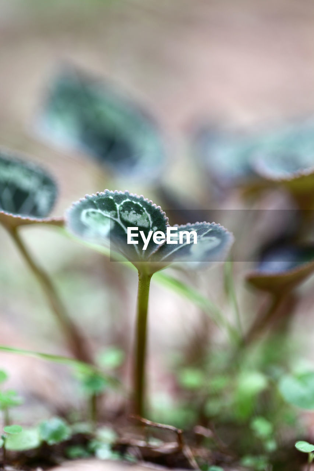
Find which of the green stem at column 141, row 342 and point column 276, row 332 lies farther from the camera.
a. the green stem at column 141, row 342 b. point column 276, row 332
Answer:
b
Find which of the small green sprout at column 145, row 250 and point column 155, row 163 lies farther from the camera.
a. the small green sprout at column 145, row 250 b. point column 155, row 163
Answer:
b
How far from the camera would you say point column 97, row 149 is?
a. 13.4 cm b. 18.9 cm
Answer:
b
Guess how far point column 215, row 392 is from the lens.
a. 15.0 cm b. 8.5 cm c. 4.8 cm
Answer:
a
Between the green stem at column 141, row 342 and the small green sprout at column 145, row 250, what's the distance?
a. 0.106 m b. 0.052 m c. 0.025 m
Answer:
c
